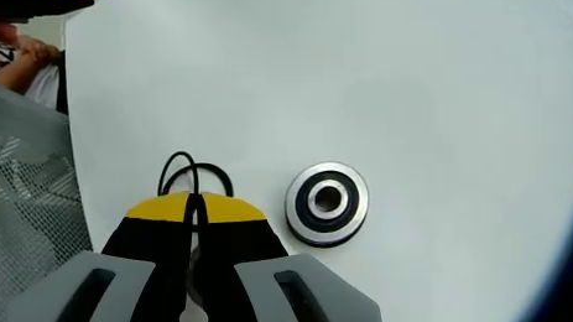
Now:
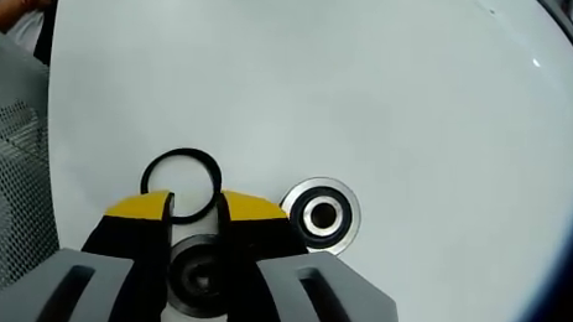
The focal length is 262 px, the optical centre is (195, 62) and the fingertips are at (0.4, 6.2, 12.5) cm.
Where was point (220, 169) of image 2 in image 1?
[228, 175]
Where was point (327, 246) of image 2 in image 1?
[335, 229]
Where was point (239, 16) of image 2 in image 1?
[230, 28]
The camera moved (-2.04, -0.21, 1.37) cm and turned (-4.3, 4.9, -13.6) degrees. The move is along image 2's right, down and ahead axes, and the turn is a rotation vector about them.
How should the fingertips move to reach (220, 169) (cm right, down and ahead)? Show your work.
Same point in image 1: (228, 175)
Lens distortion: small
Without the rotation = (228, 175) rotated by (4.3, -4.9, 13.6) degrees = (181, 154)
Parallax in x = 181 − 220 = -39 px
Pixels from centre = 181 − 195 = -14 px
Depth = (focal length × move right − pixels from centre × move ahead) ÷ parallax = (262 × (-2.04) − (-14) × 1.37) ÷ (-39) = (-534.48 − (-19.18)) ÷ (-39) = -515.3 ÷ (-39) = 13.2 cm
Right of the camera ≈ 1.4 cm
Down from the camera ≈ 5.7 cm
From the fingertips = (right, down, depth) − fingertips = (1.4, 5.7, 13.2) − (0.4, 6.2, 12.5) = (1.0, -0.5, 0.7) cm
Between the fingers? maybe
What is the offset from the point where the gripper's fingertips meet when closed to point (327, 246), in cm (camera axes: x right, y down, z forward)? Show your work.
Same point in image 1: (335, 229)
Lens distortion: too large to triangulate
Depth by eye ≈ 8.4 cm
Right of the camera ≈ 5.8 cm
Down from the camera ≈ 8.1 cm
From the fingertips = (right, down, depth) − fingertips = (5.8, 8.1, 8.4) − (0.4, 6.2, 12.5) = (5.4, 1.9, -4.1) cm
Between the fingers? no
